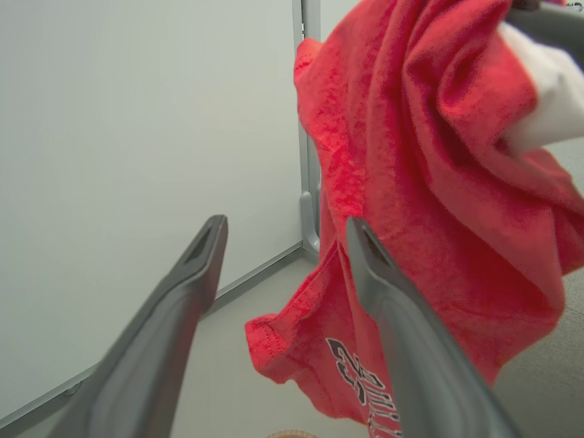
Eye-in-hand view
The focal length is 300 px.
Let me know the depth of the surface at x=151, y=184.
Approx. 53.5 centimeters
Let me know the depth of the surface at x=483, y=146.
Approx. 8.6 centimeters
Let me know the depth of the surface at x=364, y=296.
Approx. 8.9 centimeters
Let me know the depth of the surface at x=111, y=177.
Approx. 48.4 centimeters
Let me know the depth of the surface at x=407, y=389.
Approx. 6.5 centimeters
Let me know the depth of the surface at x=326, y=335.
Approx. 16.7 centimeters
